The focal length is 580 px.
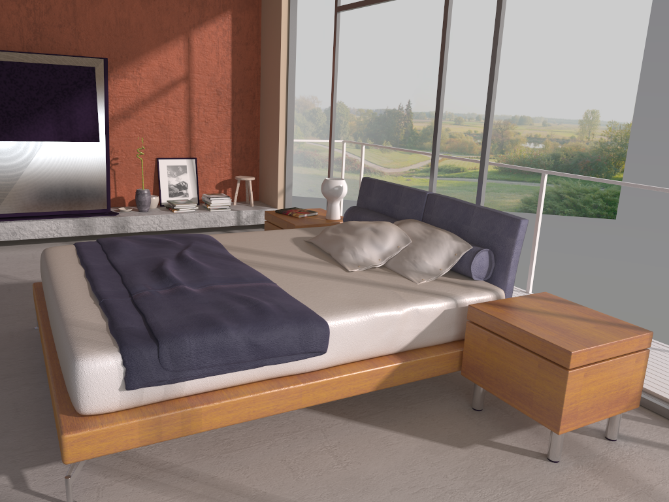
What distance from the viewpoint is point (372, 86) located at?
2276 cm

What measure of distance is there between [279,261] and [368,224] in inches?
24.6

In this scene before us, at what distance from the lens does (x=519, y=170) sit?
22.5 metres

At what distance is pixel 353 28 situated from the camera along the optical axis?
22365mm

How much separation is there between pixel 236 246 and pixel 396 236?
107 centimetres

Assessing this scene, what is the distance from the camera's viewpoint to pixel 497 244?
3.35m

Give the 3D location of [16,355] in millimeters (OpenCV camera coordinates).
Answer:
(-1862, 614, 3394)

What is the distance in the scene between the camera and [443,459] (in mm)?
2587

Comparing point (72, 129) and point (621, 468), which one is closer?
point (621, 468)

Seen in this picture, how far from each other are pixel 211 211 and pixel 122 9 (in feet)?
7.55

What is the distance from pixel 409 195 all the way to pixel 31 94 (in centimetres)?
387

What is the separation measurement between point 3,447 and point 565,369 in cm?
244

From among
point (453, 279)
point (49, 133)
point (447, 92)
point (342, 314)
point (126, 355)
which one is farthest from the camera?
point (447, 92)

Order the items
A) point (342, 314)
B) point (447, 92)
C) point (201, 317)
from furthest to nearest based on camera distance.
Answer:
point (447, 92), point (342, 314), point (201, 317)

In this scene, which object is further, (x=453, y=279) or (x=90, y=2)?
(x=90, y=2)

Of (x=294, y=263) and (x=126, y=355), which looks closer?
(x=126, y=355)

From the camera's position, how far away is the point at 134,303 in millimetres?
2670

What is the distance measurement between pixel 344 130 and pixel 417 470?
21.6 metres

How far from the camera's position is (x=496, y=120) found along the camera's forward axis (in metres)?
22.2

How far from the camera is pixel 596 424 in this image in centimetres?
294

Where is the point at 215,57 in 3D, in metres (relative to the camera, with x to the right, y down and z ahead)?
(-1.38, -2.23, 6.69)

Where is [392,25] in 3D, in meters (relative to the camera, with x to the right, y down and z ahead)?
(2.21, -8.59, 22.10)

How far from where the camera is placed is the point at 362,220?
13.9 feet
